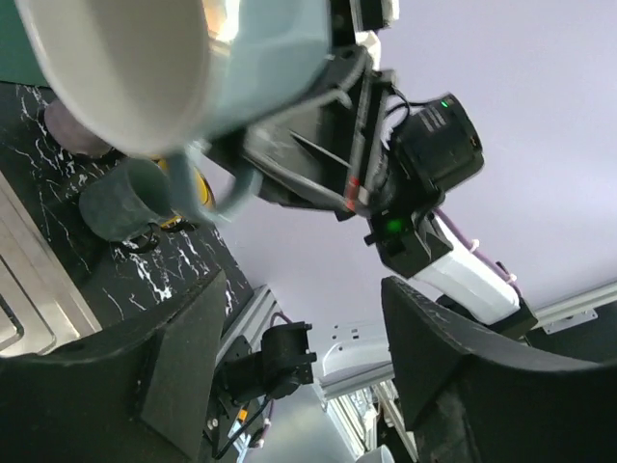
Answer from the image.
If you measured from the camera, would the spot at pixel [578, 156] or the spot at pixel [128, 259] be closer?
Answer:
The spot at pixel [128, 259]
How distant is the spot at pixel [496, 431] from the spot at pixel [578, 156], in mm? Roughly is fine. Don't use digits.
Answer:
Eight hundred one millimetres
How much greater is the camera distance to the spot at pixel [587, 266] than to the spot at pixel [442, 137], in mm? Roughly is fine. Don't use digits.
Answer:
Four hundred fifty-eight millimetres
